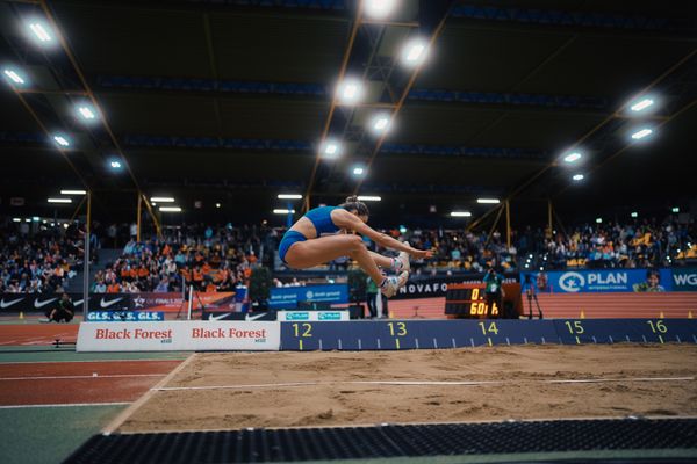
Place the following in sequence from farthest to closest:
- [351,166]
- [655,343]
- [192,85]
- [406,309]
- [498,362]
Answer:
1. [351,166]
2. [406,309]
3. [192,85]
4. [655,343]
5. [498,362]

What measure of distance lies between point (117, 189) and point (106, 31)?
53.0ft

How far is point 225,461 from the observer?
335 cm

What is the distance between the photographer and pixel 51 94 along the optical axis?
23.1m

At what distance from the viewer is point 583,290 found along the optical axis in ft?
75.2

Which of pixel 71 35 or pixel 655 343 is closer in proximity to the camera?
pixel 655 343

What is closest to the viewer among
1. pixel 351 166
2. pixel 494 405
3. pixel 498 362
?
pixel 494 405

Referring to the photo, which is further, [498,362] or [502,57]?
[502,57]

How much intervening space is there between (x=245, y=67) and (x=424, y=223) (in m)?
25.9

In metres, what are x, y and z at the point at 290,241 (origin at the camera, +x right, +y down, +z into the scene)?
(-0.74, 0.13, 6.62)

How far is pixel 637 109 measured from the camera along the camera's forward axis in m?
24.6

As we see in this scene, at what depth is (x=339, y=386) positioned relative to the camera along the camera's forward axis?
601 centimetres

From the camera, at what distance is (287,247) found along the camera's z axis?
261 inches

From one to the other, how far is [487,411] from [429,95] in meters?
20.6

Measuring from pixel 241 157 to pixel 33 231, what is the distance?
2081cm

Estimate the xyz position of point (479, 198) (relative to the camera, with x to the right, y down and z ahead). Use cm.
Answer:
(931, -236, 3684)

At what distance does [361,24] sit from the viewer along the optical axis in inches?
744

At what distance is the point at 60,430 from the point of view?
420cm

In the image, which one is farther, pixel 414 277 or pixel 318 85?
pixel 414 277

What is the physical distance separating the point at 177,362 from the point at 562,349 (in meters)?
7.09

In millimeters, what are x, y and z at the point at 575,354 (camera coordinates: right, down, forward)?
(4000, 2159, 9109)

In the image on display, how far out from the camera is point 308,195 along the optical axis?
33.9 m

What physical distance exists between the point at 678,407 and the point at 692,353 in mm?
5188
